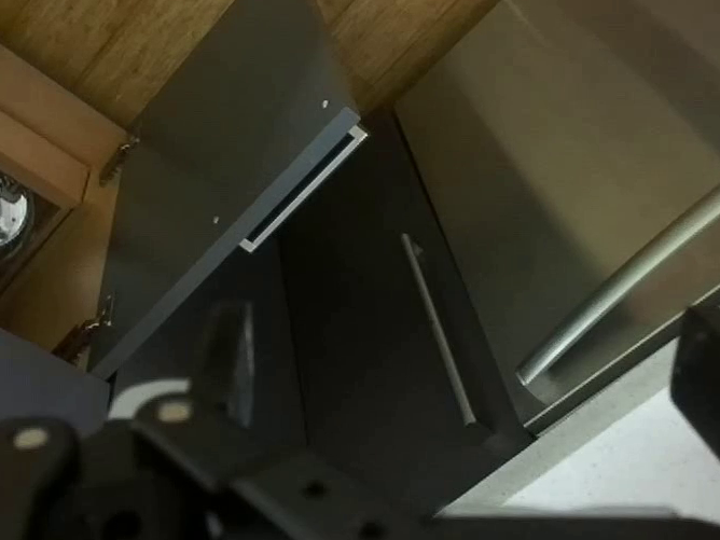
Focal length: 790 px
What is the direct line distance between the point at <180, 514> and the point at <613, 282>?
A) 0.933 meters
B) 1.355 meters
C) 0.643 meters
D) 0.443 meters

C

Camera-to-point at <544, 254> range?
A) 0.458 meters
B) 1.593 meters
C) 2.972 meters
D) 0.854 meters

D

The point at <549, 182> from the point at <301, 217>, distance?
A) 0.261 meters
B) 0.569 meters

B

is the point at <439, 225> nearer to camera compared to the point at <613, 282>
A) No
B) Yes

A

